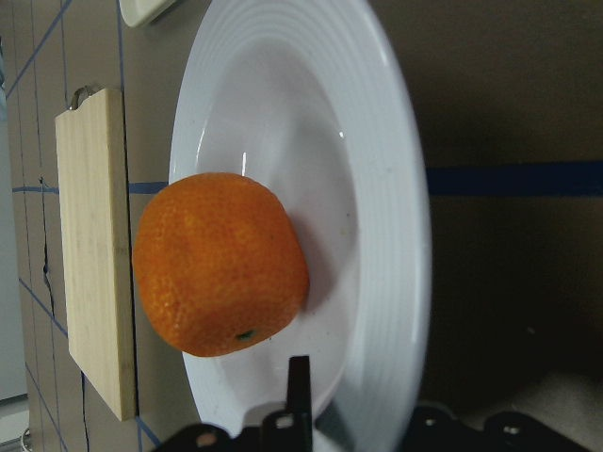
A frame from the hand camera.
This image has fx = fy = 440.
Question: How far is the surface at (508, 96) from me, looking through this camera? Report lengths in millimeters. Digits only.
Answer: 133

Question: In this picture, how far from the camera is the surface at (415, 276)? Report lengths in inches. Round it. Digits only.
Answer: 4

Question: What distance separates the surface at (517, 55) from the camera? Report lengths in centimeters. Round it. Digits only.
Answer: 13

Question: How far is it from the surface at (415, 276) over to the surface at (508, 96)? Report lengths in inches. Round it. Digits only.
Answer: 3

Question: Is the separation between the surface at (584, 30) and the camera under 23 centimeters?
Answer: Yes

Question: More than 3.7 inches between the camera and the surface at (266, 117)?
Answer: Yes

